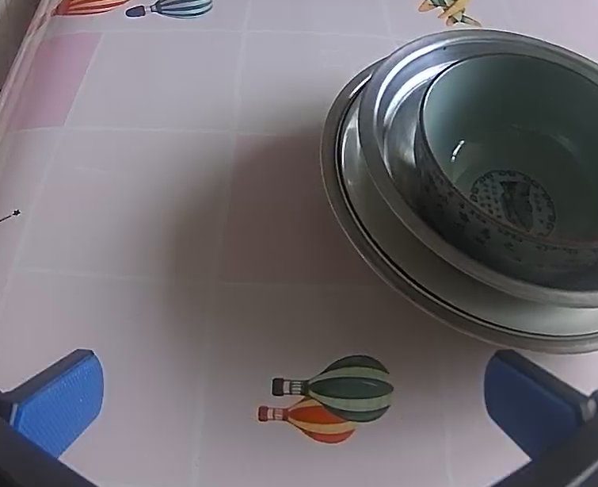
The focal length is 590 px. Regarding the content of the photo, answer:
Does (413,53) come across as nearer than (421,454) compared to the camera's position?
No

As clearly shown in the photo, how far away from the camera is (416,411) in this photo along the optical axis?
240mm

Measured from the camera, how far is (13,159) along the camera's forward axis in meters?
0.31

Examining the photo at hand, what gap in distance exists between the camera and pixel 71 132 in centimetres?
32.2

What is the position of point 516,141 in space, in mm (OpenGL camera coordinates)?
(110, 51, -283)

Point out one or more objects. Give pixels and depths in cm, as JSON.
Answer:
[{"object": "pale green ceramic bowl", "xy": [538, 160], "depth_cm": 28.3}, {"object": "steel plate", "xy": [352, 185], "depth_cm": 25.0}]

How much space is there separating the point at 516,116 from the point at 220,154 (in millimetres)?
158

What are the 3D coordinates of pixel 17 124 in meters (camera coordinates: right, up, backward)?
(-0.175, 0.073, -0.331)

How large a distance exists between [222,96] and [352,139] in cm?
11.5

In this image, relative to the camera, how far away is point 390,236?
0.24 meters

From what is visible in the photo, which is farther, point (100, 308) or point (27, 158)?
point (27, 158)

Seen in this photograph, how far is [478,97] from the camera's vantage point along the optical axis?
273 mm

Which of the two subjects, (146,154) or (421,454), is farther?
(146,154)

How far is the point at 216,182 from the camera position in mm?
305

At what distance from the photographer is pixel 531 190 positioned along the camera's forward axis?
0.28 metres

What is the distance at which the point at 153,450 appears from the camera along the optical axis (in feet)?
0.74

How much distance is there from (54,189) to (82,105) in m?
0.07

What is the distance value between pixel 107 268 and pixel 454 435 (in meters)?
0.17
